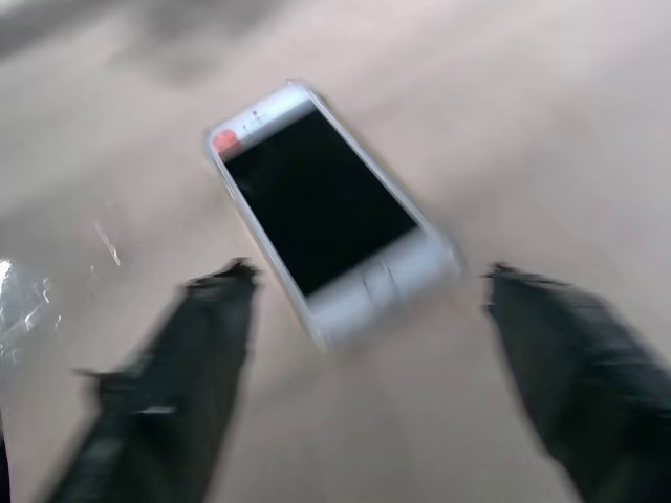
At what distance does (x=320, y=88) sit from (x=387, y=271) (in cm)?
10.6

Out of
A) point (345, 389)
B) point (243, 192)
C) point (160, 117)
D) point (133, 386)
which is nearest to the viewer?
point (133, 386)

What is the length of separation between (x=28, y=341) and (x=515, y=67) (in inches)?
9.12

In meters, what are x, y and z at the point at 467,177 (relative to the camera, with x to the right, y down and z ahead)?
(0.051, -0.028, 0.153)

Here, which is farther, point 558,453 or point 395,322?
point 395,322

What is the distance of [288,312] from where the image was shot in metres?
0.14

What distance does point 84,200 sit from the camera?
20.0 centimetres

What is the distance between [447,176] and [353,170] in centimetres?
3.7

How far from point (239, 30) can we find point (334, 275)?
0.572ft

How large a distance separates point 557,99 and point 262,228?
12.6 centimetres

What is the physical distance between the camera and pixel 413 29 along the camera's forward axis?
20.0 centimetres

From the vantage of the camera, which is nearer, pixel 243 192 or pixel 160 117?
pixel 243 192

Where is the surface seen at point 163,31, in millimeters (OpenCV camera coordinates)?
(-105, -137, 253)

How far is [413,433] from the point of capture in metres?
0.10

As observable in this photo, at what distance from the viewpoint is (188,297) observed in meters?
0.08

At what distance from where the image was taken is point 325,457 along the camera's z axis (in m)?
0.10

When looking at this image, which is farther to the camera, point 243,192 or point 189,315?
point 243,192

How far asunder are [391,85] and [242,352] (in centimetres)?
14.6

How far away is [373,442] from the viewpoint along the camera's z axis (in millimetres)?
105

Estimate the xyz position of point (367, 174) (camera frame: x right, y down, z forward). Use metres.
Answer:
(0.014, -0.031, 0.166)

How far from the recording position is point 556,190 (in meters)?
0.14

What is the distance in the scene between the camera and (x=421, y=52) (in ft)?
0.63

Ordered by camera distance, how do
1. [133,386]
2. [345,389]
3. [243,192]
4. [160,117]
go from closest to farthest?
[133,386] < [345,389] < [243,192] < [160,117]
